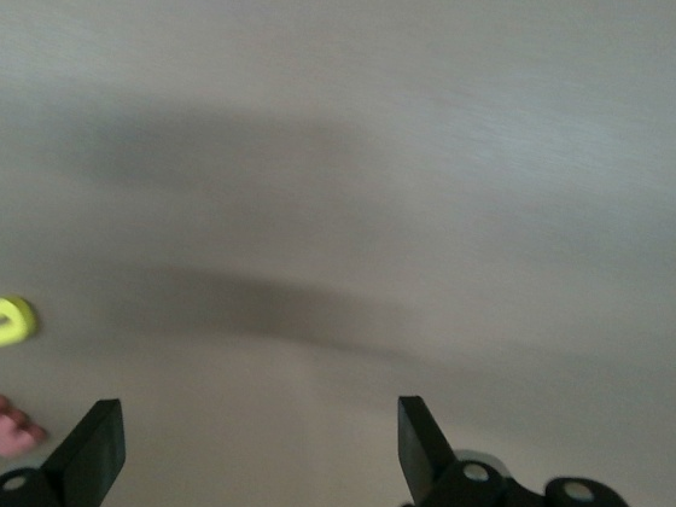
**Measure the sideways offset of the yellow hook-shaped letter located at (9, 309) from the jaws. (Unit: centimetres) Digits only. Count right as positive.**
-14

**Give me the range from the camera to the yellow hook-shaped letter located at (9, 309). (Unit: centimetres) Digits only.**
24

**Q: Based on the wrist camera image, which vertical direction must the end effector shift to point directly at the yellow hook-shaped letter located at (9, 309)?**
up

